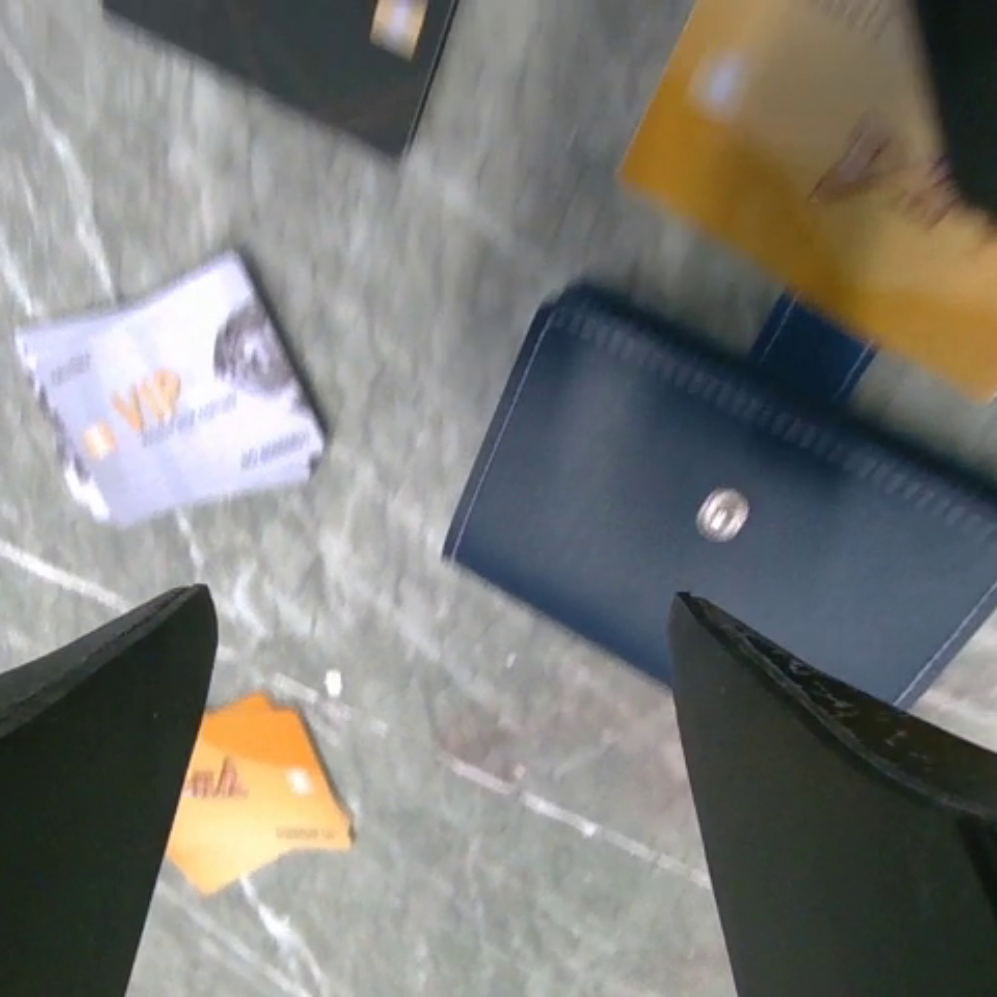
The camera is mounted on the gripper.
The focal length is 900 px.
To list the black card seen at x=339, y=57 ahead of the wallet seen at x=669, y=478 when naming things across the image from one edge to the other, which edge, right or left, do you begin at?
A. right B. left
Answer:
B. left
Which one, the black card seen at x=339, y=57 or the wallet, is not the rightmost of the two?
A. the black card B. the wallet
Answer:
A. the black card
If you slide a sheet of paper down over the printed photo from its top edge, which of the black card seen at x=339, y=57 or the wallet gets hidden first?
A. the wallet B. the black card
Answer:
B. the black card
